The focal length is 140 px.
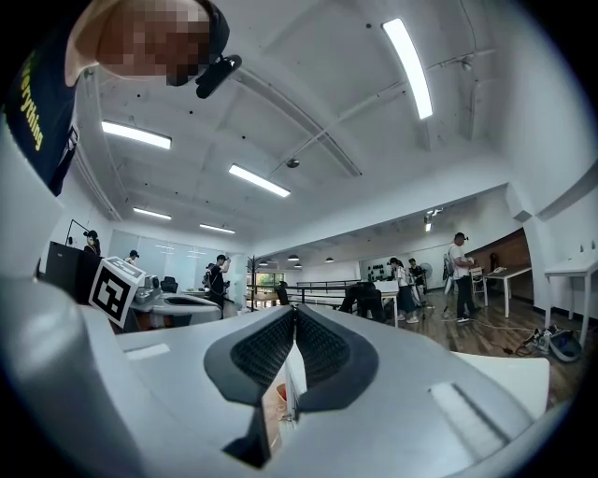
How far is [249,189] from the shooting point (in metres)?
3.78

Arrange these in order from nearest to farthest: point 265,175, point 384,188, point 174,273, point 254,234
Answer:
point 384,188 → point 265,175 → point 174,273 → point 254,234

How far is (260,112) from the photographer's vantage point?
70.03 inches

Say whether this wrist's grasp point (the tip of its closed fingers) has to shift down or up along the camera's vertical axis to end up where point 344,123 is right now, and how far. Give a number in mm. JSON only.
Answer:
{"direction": "up", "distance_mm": 1896}

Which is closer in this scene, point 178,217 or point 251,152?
point 251,152

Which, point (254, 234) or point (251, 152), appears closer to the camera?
point (251, 152)

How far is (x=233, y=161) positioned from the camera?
2765mm

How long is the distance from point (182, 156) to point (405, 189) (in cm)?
467.8

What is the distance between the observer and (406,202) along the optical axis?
2.18 m

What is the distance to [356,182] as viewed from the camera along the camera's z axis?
9.834ft

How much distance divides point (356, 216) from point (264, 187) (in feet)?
6.41

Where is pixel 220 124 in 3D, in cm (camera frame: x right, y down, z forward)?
(-134.5, -194.6, 188.5)

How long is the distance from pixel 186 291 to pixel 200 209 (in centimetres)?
285.4

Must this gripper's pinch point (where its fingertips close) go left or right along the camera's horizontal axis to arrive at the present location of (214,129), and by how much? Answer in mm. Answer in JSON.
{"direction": "left", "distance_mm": 1499}

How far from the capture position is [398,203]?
2287mm

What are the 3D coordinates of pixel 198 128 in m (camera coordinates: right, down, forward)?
(-1.800, -1.953, 1.848)

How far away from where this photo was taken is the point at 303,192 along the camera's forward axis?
3.95 metres

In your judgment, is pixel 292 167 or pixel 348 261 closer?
pixel 292 167

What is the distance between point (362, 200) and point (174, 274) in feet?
20.12

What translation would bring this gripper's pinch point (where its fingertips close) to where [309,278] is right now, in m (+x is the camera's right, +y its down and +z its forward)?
(0.394, 1.411, 4.677)

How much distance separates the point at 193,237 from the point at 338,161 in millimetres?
5383

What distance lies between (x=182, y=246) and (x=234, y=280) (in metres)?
2.35

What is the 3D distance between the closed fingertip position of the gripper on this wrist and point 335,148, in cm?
286.8

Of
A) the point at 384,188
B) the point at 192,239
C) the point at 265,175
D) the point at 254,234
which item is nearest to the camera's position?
the point at 384,188

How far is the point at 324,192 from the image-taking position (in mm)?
3623

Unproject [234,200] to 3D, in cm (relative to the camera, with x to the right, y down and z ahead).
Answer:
(-204.8, -117.4, 425.6)

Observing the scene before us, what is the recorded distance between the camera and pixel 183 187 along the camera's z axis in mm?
3379
